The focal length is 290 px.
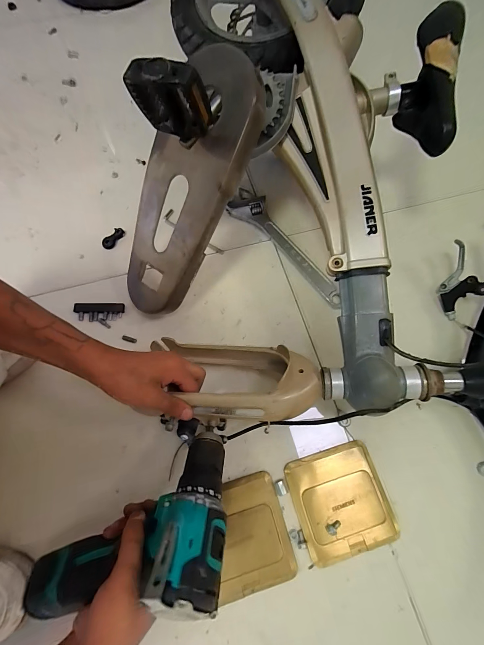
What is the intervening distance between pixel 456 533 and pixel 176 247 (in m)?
0.517

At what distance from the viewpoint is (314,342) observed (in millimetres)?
449

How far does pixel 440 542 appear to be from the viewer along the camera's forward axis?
360 millimetres

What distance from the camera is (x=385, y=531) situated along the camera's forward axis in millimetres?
359

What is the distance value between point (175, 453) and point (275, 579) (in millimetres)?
190

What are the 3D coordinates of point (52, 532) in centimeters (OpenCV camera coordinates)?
(-23.7, 26.3, 36.1)

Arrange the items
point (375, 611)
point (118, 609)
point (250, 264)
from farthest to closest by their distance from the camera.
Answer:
point (250, 264) → point (375, 611) → point (118, 609)

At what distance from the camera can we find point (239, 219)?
524 millimetres

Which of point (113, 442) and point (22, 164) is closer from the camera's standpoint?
point (113, 442)

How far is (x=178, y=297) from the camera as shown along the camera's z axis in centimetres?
42.5

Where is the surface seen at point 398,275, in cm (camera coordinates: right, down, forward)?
(26.0, -7.8, 47.8)

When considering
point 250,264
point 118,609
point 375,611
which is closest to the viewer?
point 118,609

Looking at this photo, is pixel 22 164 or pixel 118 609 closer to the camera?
pixel 118 609

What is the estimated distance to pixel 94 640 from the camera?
21.7cm

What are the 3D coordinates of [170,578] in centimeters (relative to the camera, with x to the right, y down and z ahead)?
(-5.6, 20.0, 22.5)

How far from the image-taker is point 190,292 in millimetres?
475

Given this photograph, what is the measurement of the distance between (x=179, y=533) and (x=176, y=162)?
41.3 cm

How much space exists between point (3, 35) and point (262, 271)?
952mm

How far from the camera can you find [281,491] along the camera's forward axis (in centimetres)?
37.1

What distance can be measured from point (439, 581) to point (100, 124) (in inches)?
36.88

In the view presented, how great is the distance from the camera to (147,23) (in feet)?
2.568

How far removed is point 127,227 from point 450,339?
0.575m

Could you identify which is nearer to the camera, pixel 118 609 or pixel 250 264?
pixel 118 609
